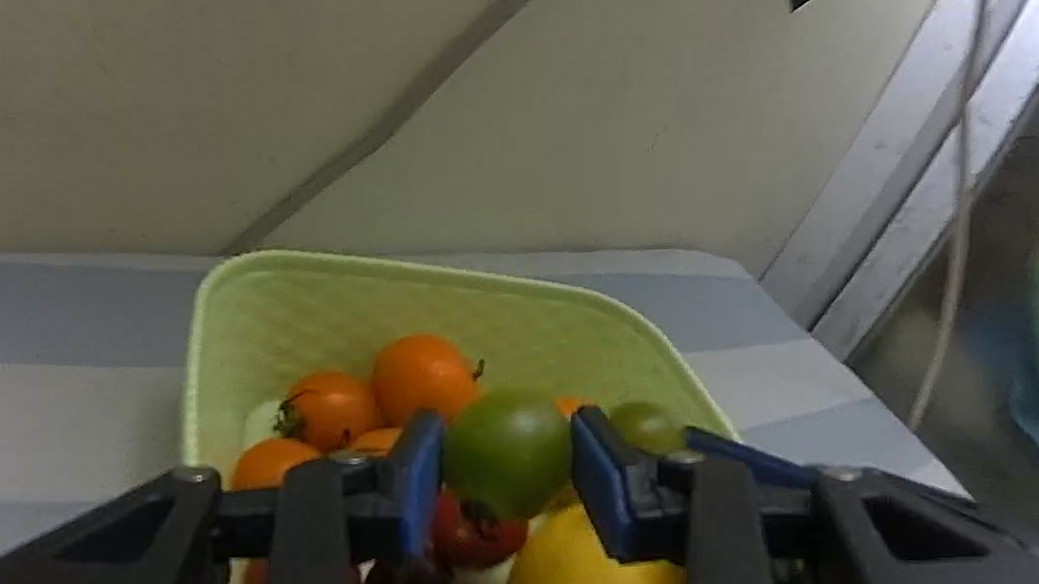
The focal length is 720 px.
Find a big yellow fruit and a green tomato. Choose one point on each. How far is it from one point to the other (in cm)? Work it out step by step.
Big yellow fruit: at (561, 571), depth ≈ 16.6 cm
Green tomato: at (508, 446), depth ≈ 13.4 cm
Offset across the image ≈ 4.4 cm
Depth offset = 16.6 - 13.4 = 3.2 cm
Distance = √(offset across the image² + depth offset²) = √(4.4² + 3.2²) = 5.4 cm
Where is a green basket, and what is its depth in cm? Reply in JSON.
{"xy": [273, 320], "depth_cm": 22.7}
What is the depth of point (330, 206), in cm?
32.6
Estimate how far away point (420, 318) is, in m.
0.254
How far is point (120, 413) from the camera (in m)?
0.208
